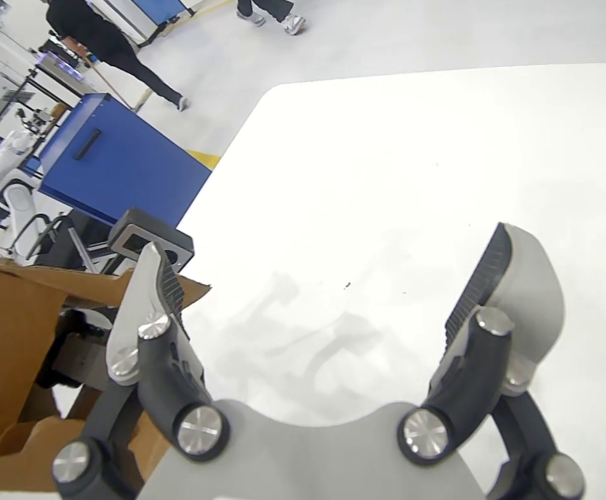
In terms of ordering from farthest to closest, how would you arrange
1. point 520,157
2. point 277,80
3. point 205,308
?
point 277,80 → point 205,308 → point 520,157

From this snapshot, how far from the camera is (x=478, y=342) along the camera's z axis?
0.225 ft

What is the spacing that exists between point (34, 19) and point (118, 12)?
4.536 feet

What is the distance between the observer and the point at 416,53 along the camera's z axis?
1477 mm

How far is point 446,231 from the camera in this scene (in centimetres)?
37.2

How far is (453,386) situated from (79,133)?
1.40 m

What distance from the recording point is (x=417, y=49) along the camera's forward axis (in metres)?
1.49

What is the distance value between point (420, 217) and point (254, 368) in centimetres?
30.4

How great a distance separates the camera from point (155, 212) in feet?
4.44

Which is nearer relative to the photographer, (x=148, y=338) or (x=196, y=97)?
(x=148, y=338)

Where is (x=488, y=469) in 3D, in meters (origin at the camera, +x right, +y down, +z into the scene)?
(0.161, 0.189, 0.267)

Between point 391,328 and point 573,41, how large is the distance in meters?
1.45

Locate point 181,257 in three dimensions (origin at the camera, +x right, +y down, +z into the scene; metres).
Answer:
(-0.110, 0.007, 0.288)

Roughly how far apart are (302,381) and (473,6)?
1.91 metres

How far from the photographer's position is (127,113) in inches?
45.55

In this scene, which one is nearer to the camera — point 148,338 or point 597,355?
point 148,338

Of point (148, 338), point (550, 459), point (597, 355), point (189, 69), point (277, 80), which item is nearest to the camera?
point (550, 459)

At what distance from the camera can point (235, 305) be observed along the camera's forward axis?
51.0 centimetres

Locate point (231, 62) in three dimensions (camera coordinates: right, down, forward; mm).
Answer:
(-661, -1774, 2791)

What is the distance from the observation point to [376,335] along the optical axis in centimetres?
36.8

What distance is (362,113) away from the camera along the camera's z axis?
541 mm

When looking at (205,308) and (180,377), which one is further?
(205,308)

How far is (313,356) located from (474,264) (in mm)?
220
